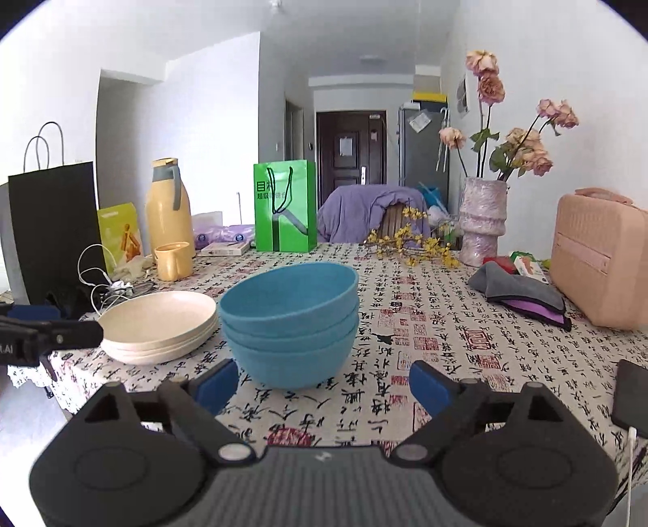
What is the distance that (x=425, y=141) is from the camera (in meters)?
2.799

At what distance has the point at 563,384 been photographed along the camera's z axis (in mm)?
275

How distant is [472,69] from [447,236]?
64.78 inches

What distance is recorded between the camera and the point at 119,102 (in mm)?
2782

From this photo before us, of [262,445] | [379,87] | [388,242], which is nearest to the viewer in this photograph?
[262,445]

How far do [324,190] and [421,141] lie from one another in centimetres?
236.8

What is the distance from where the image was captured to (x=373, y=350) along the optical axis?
0.384 metres

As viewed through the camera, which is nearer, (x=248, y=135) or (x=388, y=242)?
(x=388, y=242)

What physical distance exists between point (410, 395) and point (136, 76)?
3869 mm

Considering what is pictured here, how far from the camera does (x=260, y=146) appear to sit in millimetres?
2828

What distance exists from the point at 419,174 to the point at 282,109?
186.1 centimetres

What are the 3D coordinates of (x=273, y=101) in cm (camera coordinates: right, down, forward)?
(-58.6, -220.6, 292.7)

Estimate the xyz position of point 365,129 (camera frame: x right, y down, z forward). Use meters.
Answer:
(0.666, -2.688, 4.413)

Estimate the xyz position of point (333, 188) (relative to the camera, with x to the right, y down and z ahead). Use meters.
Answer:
(0.151, -1.771, 4.894)

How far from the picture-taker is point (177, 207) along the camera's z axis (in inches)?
29.15

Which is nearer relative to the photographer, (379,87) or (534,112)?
(534,112)

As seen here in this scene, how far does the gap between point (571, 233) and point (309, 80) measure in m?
4.832

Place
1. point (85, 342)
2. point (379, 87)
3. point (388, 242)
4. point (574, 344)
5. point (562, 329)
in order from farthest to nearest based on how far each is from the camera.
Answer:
point (379, 87), point (388, 242), point (562, 329), point (574, 344), point (85, 342)

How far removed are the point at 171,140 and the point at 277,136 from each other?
4.199 ft

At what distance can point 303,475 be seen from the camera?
4.9cm

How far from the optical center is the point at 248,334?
0.831 feet

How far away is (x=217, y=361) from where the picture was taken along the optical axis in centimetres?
35.9

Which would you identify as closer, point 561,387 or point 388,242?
point 561,387
